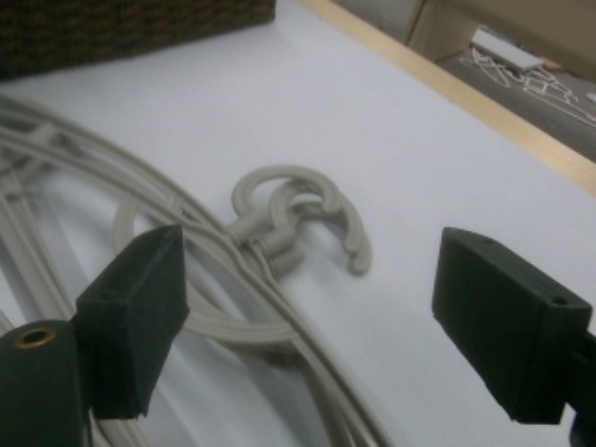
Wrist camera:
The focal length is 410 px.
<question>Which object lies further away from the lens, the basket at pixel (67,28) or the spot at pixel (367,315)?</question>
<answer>basket at pixel (67,28)</answer>
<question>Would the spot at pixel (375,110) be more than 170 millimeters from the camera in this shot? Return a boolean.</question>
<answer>true</answer>
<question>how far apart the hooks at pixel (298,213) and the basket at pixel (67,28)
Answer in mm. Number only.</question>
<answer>246</answer>
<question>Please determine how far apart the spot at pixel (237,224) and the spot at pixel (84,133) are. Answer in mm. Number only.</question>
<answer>126</answer>
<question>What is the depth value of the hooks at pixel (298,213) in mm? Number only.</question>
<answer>272</answer>
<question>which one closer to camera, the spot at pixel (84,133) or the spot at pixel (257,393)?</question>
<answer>spot at pixel (257,393)</answer>
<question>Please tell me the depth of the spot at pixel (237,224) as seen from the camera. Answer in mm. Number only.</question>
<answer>232</answer>
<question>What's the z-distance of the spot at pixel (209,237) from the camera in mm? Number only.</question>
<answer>227</answer>
